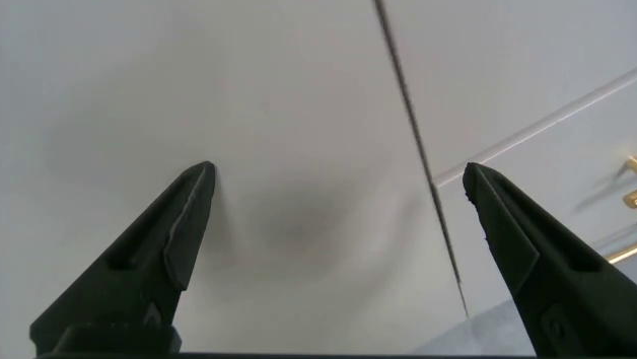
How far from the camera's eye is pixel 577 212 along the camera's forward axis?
29.2cm

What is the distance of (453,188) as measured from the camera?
204 millimetres

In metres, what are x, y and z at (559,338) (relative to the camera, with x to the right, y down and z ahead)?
(0.057, 0.038, 0.079)

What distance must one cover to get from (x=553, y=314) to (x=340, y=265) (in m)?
0.152

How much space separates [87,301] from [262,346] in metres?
0.233

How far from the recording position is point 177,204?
10.5 centimetres

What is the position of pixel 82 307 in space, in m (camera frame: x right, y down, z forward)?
(-0.051, 0.028, 0.071)

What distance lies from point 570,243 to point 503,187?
0.032m

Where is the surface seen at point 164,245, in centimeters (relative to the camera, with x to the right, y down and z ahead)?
(-4.3, 1.8, 9.3)

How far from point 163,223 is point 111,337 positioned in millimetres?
38

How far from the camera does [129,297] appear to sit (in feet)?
0.244

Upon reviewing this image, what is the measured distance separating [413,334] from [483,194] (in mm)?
318

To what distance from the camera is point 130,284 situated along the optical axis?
0.254 ft

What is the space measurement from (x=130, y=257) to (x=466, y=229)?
0.743 ft

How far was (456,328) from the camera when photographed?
1.423ft

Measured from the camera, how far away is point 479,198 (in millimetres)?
127

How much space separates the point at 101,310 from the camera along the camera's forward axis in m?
0.071

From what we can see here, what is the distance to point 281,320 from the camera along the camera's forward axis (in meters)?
0.256
